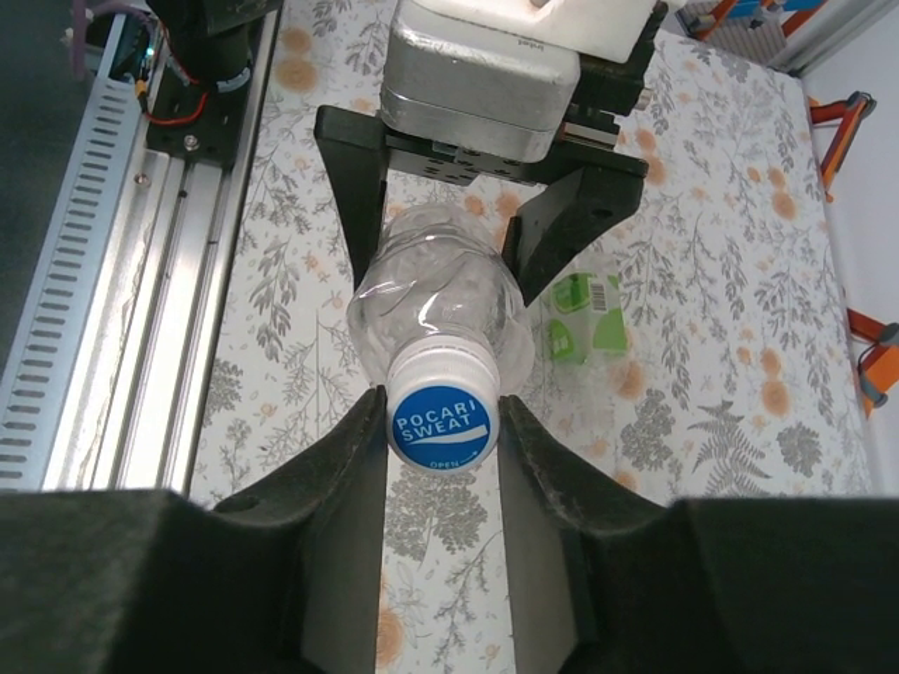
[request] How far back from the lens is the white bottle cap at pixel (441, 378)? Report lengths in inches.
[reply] 5.3in
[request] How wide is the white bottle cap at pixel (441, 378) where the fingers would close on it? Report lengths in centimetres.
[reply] 2.7cm
